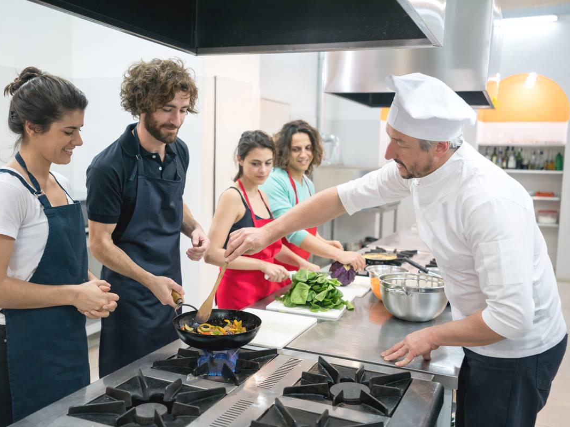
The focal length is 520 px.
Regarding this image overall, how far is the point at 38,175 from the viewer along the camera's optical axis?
163 cm

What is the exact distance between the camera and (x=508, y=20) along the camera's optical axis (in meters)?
7.10

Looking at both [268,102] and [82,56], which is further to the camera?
[268,102]

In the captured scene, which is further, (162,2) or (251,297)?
(251,297)

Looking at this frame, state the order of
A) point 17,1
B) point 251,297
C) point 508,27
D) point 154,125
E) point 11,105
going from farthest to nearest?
point 508,27
point 17,1
point 251,297
point 154,125
point 11,105

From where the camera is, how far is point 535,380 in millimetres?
1591

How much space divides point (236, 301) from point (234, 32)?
1.29m

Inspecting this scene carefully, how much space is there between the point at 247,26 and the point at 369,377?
115 cm

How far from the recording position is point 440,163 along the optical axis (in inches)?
61.3

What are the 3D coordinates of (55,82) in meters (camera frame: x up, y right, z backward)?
(0.41, -0.71, -1.60)

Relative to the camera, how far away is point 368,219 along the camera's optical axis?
23.4ft

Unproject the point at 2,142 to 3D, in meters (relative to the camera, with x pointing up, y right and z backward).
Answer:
(0.51, -2.05, -3.73)

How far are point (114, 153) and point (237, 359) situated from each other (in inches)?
36.3

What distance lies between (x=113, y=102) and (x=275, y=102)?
2007 mm

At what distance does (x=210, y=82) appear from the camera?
12.7 feet

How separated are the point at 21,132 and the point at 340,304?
1.34 m

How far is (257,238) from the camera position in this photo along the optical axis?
1.90m

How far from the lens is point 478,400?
5.32 feet

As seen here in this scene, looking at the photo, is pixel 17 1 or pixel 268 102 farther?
pixel 268 102

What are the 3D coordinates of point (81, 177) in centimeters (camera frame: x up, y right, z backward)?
(31, -176, -446)

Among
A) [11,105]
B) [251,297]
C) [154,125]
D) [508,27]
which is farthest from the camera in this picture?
[508,27]

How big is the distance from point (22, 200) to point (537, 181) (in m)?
7.34

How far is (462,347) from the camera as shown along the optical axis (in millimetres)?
1752
